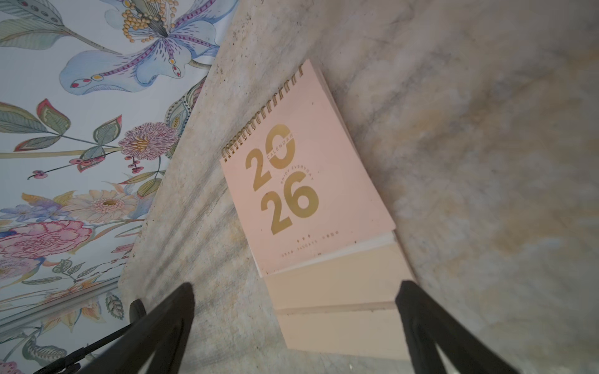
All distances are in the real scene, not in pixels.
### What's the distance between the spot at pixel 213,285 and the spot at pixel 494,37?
37.6 cm

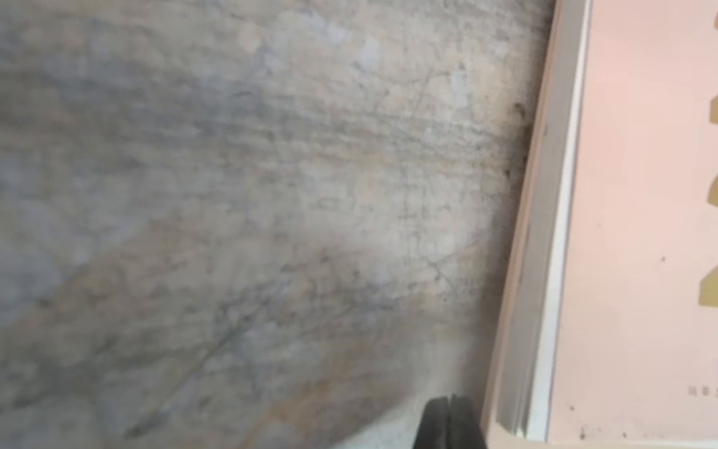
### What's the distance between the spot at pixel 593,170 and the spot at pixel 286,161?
6.7 cm

